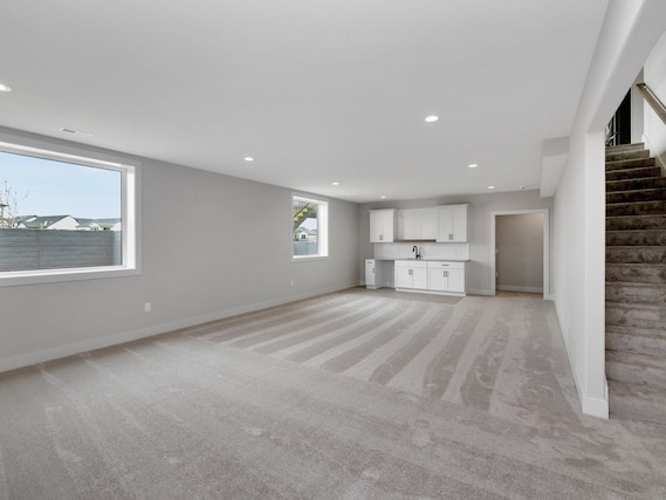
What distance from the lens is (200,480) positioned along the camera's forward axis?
170cm

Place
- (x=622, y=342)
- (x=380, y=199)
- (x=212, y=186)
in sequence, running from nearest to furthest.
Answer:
(x=622, y=342) → (x=212, y=186) → (x=380, y=199)

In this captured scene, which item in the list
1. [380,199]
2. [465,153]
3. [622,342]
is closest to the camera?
[622,342]

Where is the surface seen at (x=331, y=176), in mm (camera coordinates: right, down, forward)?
(-27, -1263, 5572)

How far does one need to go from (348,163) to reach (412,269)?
4.21 metres

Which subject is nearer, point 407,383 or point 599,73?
point 599,73

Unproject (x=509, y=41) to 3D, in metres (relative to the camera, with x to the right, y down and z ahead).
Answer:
(1.02, -1.21, 1.92)

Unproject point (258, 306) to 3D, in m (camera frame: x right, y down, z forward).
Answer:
(-1.39, 1.03, 5.95)

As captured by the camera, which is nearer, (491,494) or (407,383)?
(491,494)

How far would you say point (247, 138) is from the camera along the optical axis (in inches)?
140

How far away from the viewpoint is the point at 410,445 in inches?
79.0

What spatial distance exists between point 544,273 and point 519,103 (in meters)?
5.42

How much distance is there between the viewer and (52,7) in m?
1.56

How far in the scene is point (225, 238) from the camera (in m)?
5.34

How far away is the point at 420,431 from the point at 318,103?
2.57m

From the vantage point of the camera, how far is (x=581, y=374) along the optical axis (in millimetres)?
2552

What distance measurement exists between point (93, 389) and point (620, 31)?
4065mm

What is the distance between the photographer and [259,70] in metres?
2.19

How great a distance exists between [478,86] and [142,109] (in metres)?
2.74

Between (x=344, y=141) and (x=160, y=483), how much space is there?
11.0ft

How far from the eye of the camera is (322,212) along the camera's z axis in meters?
8.00

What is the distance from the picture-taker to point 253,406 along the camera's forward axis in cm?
246

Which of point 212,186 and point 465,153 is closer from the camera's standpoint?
point 465,153
